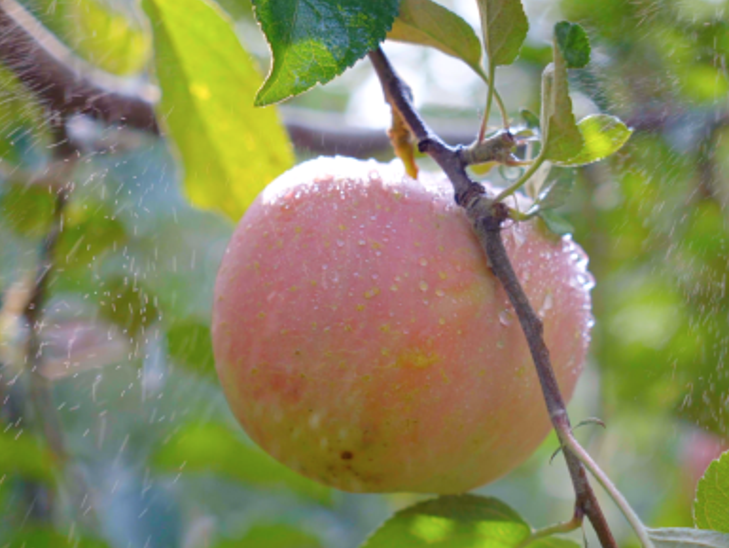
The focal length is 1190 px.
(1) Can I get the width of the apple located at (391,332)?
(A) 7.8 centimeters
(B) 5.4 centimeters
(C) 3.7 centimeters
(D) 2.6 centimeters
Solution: A
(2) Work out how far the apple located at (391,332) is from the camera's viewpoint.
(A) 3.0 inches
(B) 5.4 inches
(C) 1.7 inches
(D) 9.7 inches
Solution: D
